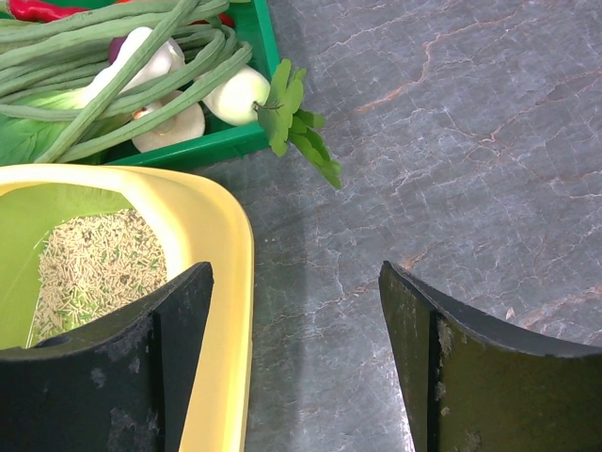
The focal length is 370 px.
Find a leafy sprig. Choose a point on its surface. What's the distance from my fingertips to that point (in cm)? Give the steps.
Where the fingertips would meet: pixel (293, 271), depth ~ 14.9 cm
Leafy sprig: pixel (285, 121), depth ~ 26.4 cm
Ahead = object depth - fingertip depth = 26.4 - 14.9 = 11.5 cm
Right of the fingertips ~ -0.8 cm
Down from the fingertips ~ -9.3 cm
Straight-line distance = sqrt(ahead**2 + right**2 + down**2) = sqrt(11.5**2 + (-0.8)**2 + (-9.3)**2) = 14.8 cm
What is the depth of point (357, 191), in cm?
36.3
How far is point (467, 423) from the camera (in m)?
0.076
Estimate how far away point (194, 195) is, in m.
0.263
